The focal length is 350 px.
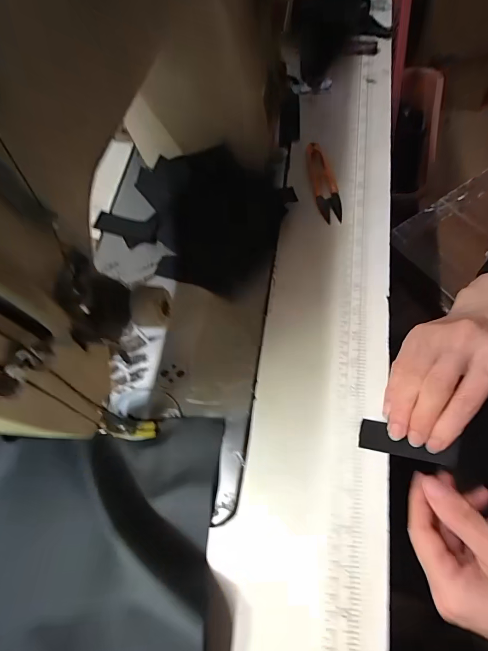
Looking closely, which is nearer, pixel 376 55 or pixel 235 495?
pixel 235 495

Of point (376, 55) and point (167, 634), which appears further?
point (376, 55)

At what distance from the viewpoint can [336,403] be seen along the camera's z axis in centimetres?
26.4

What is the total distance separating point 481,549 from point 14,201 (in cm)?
27.1

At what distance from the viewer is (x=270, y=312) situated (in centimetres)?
31.9

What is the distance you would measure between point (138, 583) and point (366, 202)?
0.377m

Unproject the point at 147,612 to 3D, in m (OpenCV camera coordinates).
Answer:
(-0.060, 0.181, 0.204)

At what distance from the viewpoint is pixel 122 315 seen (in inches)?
7.00

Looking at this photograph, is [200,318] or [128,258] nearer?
[200,318]

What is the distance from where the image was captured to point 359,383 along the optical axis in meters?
0.269

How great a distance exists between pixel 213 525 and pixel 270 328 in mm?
165

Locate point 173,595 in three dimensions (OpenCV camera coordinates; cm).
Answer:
(-4.4, 17.3, 20.7)

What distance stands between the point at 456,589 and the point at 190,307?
0.296 m

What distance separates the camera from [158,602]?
0.205 metres

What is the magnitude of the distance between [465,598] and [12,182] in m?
0.278

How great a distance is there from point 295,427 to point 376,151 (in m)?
0.312

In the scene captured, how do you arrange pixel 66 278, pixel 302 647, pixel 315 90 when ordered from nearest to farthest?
pixel 66 278 < pixel 302 647 < pixel 315 90

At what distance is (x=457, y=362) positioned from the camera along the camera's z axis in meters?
0.210

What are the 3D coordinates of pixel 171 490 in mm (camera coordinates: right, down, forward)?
(-53, 127, 257)

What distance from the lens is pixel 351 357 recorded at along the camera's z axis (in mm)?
282

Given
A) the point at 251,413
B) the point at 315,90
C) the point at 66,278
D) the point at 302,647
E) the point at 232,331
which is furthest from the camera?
the point at 315,90

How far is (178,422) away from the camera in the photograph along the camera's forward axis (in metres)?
0.283

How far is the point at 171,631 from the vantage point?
7.62 inches
